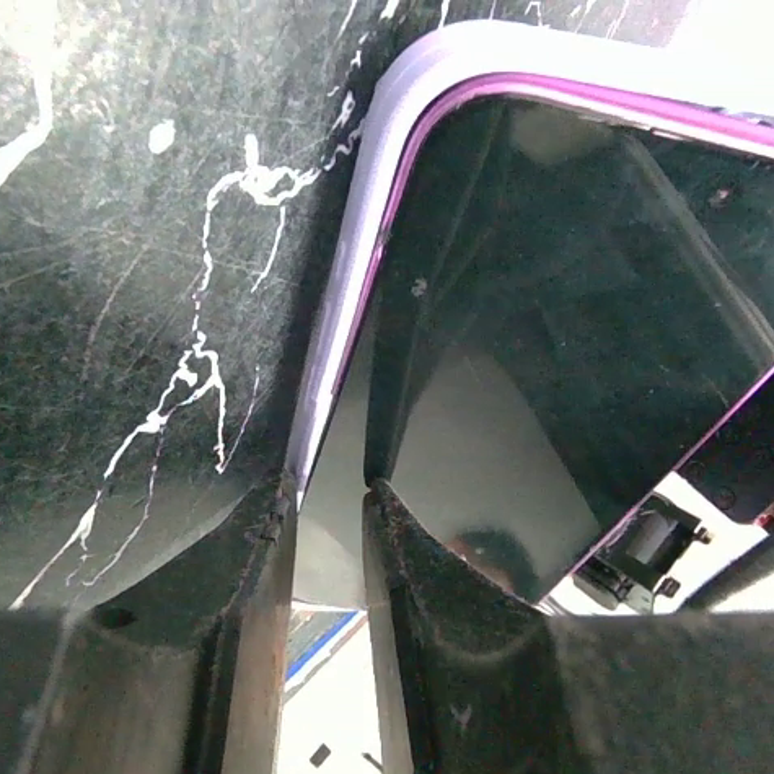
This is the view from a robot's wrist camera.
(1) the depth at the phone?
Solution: Along the camera's viewing axis, the phone is 102 millimeters out.
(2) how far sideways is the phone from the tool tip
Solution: The sideways correction needed to align the end effector with the phone is 42 millimeters to the right.
